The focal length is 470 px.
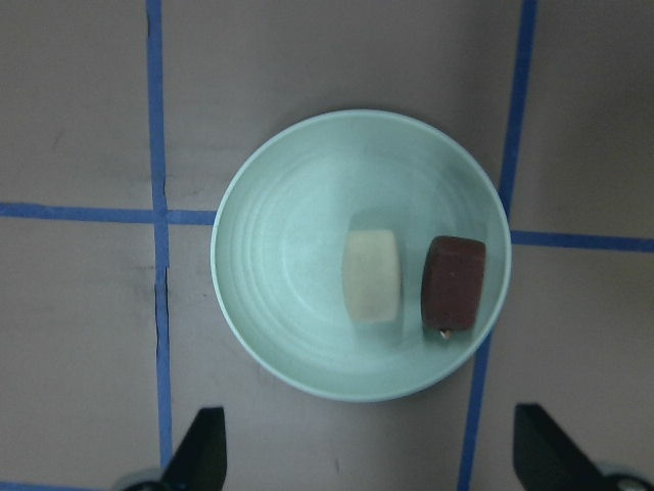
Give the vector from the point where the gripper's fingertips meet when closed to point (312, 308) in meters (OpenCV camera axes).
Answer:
(-0.026, -0.011, 0.189)

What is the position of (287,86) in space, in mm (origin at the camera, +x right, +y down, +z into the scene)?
(-29, -106, 316)

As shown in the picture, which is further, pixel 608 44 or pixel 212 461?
pixel 608 44

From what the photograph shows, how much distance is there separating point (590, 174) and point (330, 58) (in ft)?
0.634

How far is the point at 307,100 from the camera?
31.8cm

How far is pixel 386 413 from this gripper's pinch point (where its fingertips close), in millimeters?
224

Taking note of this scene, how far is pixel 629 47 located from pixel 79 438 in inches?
19.54

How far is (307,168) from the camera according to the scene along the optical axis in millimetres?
325

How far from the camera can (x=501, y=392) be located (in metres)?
0.363

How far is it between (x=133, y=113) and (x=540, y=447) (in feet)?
1.019

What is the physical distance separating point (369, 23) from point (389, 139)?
7.6cm

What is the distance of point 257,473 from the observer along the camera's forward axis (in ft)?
1.263

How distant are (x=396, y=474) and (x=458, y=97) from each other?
293 millimetres

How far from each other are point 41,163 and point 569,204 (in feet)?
1.221

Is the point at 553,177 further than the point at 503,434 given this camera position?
No

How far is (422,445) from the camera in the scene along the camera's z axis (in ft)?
1.232

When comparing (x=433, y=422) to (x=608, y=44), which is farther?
(x=433, y=422)

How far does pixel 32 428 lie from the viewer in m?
0.382

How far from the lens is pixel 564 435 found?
0.410 ft

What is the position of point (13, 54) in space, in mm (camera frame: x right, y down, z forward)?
(-215, -128, 317)

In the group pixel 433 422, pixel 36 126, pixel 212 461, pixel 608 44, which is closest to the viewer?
pixel 212 461

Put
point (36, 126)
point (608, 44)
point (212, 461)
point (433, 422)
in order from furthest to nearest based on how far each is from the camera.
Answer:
point (433, 422) → point (36, 126) → point (608, 44) → point (212, 461)

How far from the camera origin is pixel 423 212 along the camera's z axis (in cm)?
33.1

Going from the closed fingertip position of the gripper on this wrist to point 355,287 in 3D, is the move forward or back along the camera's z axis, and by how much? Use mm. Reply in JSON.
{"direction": "forward", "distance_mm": 167}

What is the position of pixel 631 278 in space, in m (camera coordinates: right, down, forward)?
(0.216, 0.025, 0.339)

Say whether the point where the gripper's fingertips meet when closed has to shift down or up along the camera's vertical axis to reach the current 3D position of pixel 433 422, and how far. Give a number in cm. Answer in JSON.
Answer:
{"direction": "down", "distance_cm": 8.1}

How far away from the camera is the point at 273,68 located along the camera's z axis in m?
0.314
